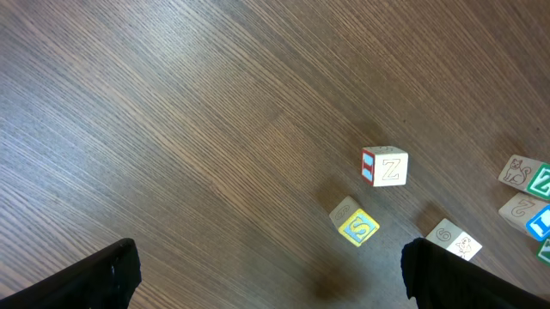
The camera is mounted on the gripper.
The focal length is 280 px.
To get my fingers lined up with the pale wooden cube at [448, 236], which way and how far do I move sideways? Answer: 6.8 inches right.
Would the hand remain short of the pale wooden cube at [448, 236] following a 3.4 inches forward move along its axis? Answer: Yes.
